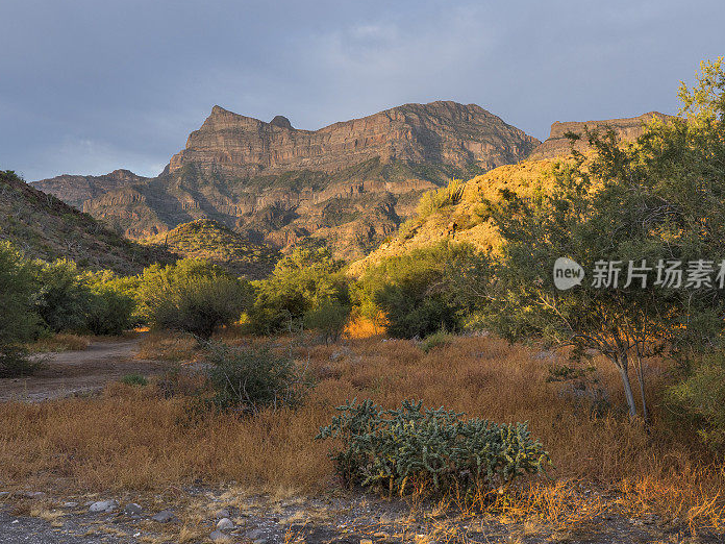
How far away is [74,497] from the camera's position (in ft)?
15.5

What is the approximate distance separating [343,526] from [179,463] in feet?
8.59

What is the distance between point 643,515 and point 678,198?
13.7 feet

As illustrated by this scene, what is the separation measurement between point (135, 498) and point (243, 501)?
1.22 meters

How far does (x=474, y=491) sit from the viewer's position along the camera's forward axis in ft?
15.1

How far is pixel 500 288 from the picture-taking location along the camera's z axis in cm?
741

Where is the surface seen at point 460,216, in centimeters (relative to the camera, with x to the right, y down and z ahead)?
(737, -415, 3107)

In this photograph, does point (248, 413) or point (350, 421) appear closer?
point (350, 421)

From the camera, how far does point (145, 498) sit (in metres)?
4.73

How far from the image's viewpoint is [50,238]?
4517cm

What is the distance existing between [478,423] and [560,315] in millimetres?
2746

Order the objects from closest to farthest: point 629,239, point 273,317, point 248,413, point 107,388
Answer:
1. point 629,239
2. point 248,413
3. point 107,388
4. point 273,317

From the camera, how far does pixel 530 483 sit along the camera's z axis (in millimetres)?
4745

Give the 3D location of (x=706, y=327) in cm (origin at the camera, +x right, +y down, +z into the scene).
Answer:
(440, 71, 527)

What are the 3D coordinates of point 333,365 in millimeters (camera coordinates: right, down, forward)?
(-914, 3006, 13426)

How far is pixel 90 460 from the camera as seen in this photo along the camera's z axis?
572 cm

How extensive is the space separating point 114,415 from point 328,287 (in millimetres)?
21775

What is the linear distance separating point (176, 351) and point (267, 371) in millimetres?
10945

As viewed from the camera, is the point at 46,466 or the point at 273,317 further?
the point at 273,317

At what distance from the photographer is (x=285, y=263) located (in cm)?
3274

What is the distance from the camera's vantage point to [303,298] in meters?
29.3

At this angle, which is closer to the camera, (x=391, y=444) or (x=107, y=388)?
(x=391, y=444)

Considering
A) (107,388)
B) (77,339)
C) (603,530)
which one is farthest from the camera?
(77,339)
